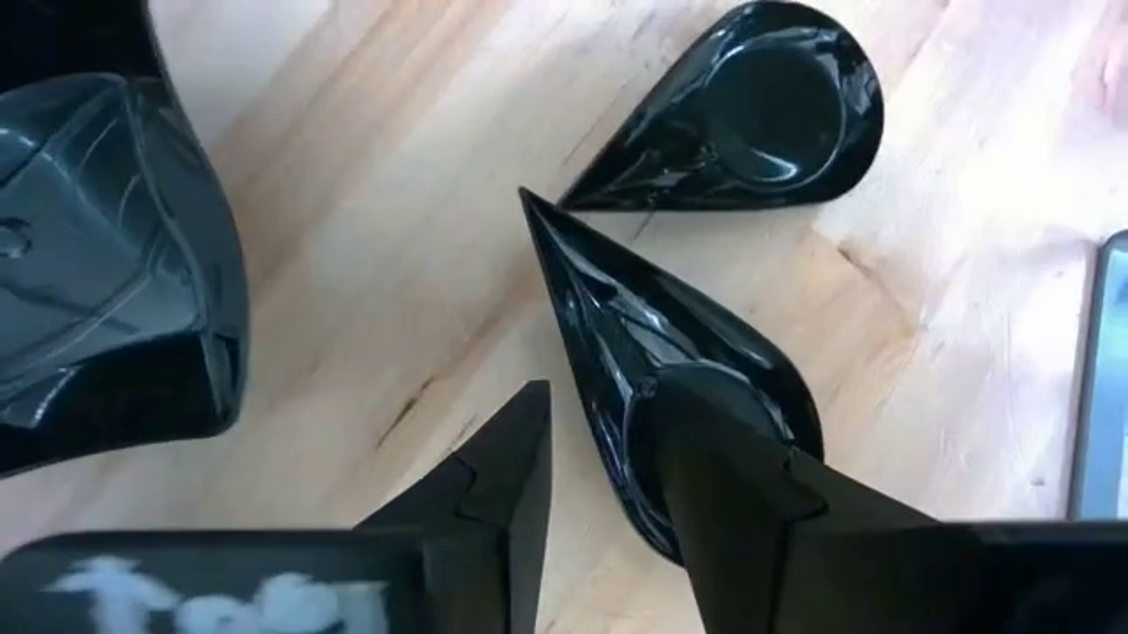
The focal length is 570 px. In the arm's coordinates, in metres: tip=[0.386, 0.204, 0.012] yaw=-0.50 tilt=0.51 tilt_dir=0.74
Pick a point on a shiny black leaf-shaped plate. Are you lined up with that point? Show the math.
Shiny black leaf-shaped plate: pixel (138, 353)
Where the gripper would land: (610, 413)
Gap right in the picture ≈ -0.077 m
Gap up in the picture ≈ 0.010 m
Picture right, in the arm's axes = (cos(yaw), sin(yaw)) = (cos(-0.50), sin(-0.50)) = (0.878, -0.479)
Picture up, in the arm's axes = (-sin(yaw), cos(yaw)) = (0.479, 0.878)
Move = gap right × picture right + gap up × picture up = -0.077 × (0.878, -0.479) + 0.010 × (0.479, 0.878) = (-0.063, 0.046) m
New position = tip + move = (0.386, 0.204) + (-0.063, 0.046) = (0.323, 0.250) m
Length of the move = √((-0.063)² + 0.046²) = 0.078 m
Lined up (within 0.02 m)? 0.078 ≥ 0.02, so no
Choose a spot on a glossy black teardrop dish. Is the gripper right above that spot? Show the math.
Glossy black teardrop dish: pixel (749, 134)
Where the gripper would land: (610, 413)
Gap right in the picture ≈ 0.037 m
Gap up in the picture ≈ 0.064 m
Picture right, in the arm's axes = (cos(yaw), sin(yaw)) = (cos(-0.50), sin(-0.50)) = (0.878, -0.479)
Picture up, in the arm's axes = (-sin(yaw), cos(yaw)) = (0.479, 0.878)
Move = gap right × picture right + gap up × picture up = 0.037 × (0.878, -0.479) + 0.064 × (0.479, 0.878) = (0.063, 0.038) m
New position = tip + move = (0.386, 0.204) + (0.063, 0.038) = (0.449, 0.242) m
Length of the move = √(0.063² + 0.038²) = 0.074 m
Lined up (within 0.02 m)? 0.074 ≥ 0.02, so no
